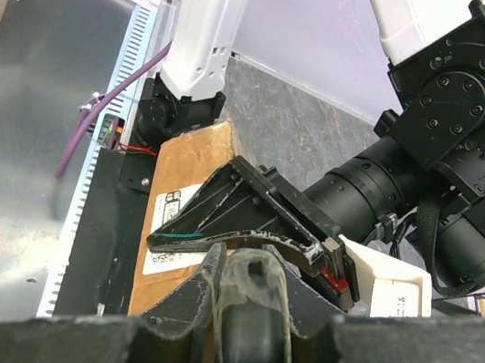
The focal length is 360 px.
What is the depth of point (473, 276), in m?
0.220
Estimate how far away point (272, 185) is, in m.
0.220
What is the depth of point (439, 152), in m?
0.210
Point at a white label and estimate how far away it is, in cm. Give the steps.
Location: (395, 298)
Edge pixels: (372, 298), (419, 298)
Size in the image = 419 - 372 = 47 px
True size ≈ 2.2 cm
Distance = focal length · true size / size in the image = 360 · 2.2 / 47 = 16.9 cm
